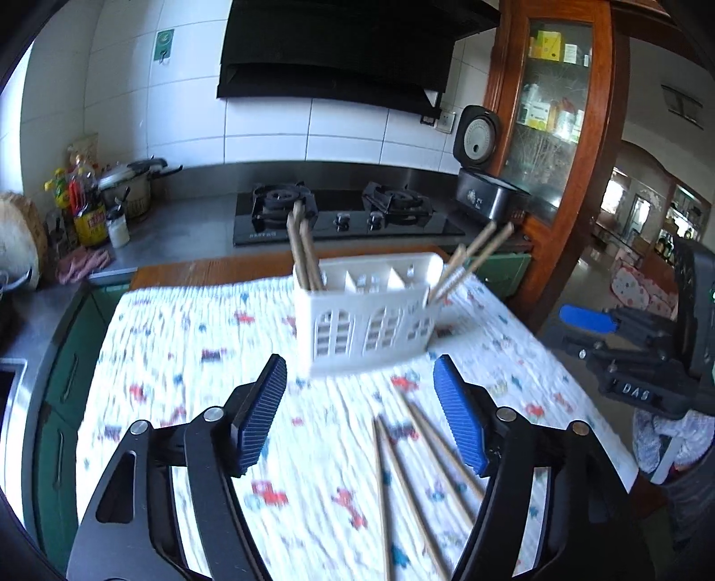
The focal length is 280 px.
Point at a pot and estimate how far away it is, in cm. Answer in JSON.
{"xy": [140, 178], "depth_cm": 64.3}
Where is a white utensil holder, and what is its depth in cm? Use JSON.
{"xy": [371, 319], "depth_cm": 31.4}
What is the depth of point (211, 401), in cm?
29.2
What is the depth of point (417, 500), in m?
0.228
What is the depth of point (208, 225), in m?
0.710
